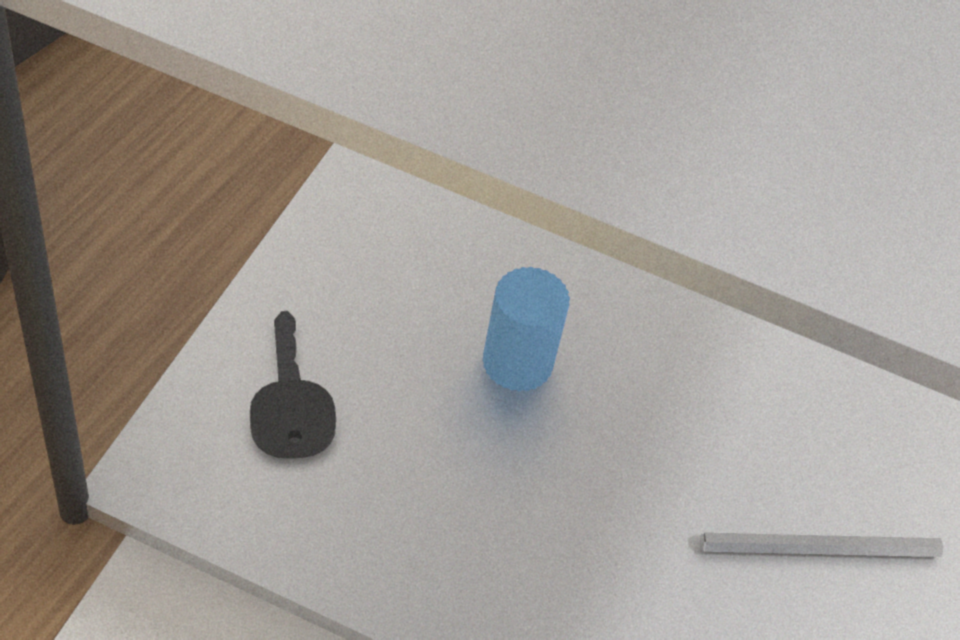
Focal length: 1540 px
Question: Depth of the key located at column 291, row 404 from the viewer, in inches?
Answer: 16.6

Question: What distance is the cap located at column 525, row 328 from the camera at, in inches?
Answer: 16.3

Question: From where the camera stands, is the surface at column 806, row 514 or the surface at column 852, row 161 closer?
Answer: surface at column 852, row 161

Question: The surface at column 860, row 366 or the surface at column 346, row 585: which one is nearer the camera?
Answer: surface at column 346, row 585

